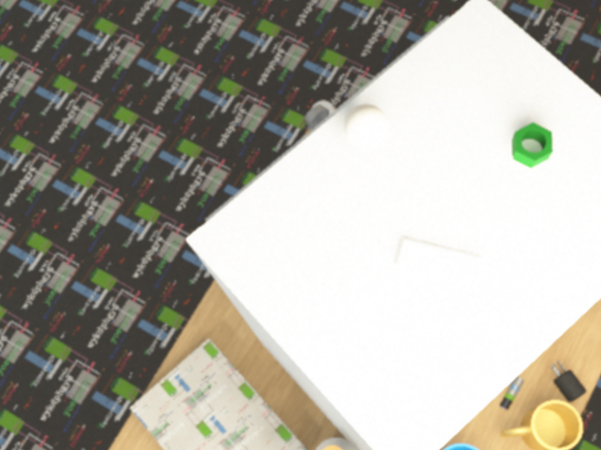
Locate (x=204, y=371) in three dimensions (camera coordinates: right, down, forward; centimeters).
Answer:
(-14.2, 21.7, 109.9)

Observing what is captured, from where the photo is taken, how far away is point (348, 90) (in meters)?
2.244

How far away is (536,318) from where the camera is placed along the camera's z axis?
61.5cm

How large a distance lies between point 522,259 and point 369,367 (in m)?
0.159

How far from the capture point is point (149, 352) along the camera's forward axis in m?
2.028

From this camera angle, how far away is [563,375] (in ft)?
3.436

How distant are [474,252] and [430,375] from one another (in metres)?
0.113

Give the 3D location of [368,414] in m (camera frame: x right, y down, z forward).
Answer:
(0.055, 0.154, 0.600)

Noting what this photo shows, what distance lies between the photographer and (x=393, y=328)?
0.623 m

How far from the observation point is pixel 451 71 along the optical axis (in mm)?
699

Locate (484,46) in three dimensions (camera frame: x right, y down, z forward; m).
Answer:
(0.170, -0.164, 0.705)

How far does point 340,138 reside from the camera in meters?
0.687

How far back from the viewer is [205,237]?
2.183ft

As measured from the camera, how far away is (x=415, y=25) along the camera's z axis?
229.8cm
